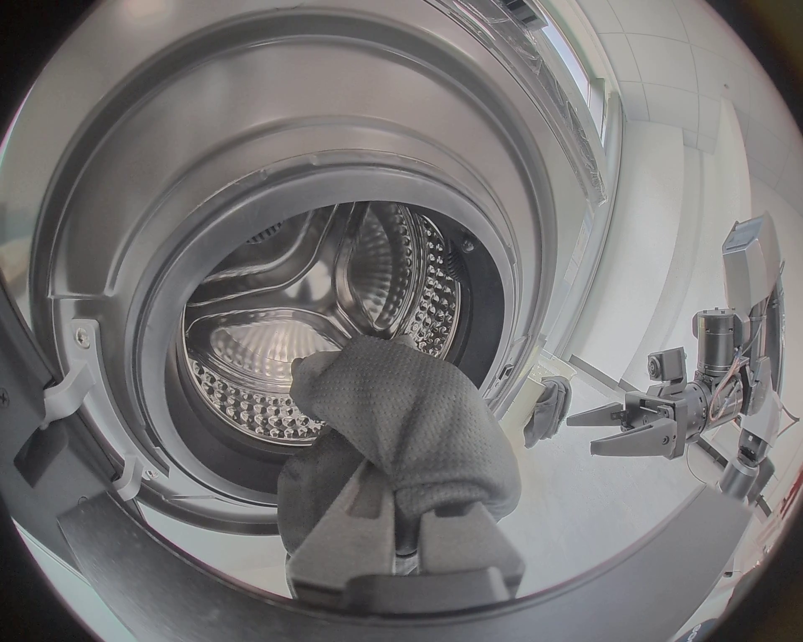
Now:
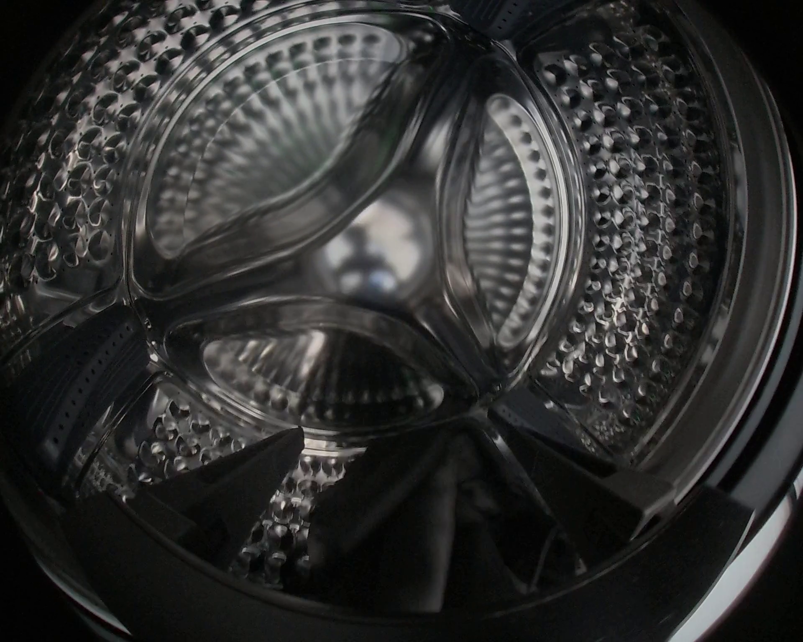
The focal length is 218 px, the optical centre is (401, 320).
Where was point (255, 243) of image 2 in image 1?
[254, 282]
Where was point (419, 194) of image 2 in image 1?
[326, 263]
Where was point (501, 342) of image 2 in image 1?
[374, 326]
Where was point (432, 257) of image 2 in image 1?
[332, 289]
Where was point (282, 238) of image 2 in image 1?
[267, 281]
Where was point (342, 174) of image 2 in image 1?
[295, 256]
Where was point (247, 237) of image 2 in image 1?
[250, 279]
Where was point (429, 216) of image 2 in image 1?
[331, 272]
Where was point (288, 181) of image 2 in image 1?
[271, 256]
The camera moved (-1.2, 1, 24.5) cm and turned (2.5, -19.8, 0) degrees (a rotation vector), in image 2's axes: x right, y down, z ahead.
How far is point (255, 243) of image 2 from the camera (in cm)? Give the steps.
Match in image 1: (254, 282)
Lens distortion: too large to triangulate
Depth by eye ≈ 14.2 cm
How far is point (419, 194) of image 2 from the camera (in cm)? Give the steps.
Match in image 1: (326, 263)
Lens distortion: too large to triangulate
Depth by eye ≈ 14.7 cm
